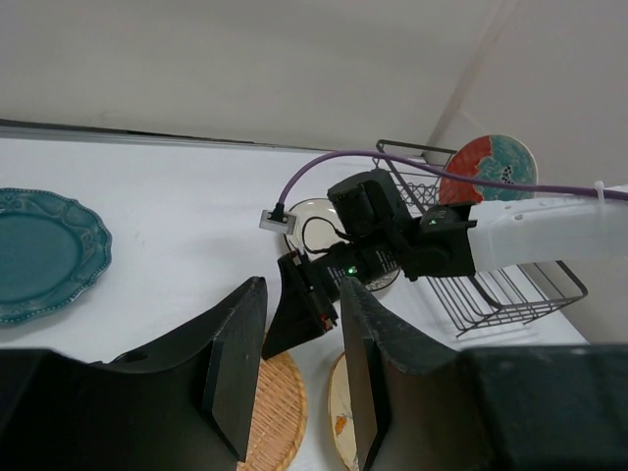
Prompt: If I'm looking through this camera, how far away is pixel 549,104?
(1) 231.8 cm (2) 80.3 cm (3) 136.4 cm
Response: 2

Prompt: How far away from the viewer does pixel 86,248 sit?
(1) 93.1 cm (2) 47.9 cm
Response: 2

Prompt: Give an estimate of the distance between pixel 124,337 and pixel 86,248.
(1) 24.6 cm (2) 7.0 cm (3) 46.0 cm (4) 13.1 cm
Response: 4

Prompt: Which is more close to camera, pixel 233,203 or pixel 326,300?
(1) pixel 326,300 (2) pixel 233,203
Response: 1

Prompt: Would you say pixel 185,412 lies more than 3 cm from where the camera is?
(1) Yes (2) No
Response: 1

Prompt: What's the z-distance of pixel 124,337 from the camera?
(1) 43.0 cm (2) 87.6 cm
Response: 1

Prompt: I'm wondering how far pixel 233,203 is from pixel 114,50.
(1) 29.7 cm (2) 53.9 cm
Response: 1

